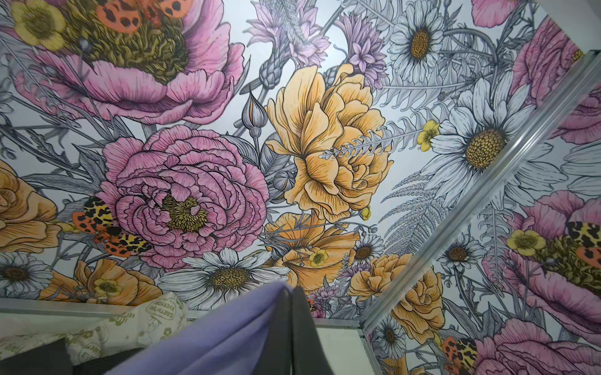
<question>If I'm looking through this camera, how far away is the spot at pixel (x=188, y=91)?</question>
<answer>approximately 0.364 m</answer>
<question>Give me the depth of the spot at pixel (x=491, y=187).</question>
<answer>approximately 0.572 m</answer>
<question>what is distance of the spot at pixel (x=480, y=286) to the camera</question>
<answer>approximately 0.552 m</answer>
<question>Tell me which of the spot at pixel (x=418, y=30) and the spot at pixel (x=516, y=219) is more distant from the lens.</question>
<answer>the spot at pixel (x=516, y=219)</answer>
<question>Find the depth of the spot at pixel (x=285, y=253).</question>
<answer>approximately 0.582 m</answer>
<question>dist the spot at pixel (x=387, y=245) to the spot at pixel (x=418, y=30)?</question>
<answer>approximately 0.524 m</answer>
<question>distance from camera to the spot at pixel (x=387, y=245)?</question>
<answer>approximately 0.653 m</answer>
<question>what's the real distance the spot at pixel (x=285, y=253) to the spot at pixel (x=516, y=219)</question>
<answer>approximately 0.585 m</answer>
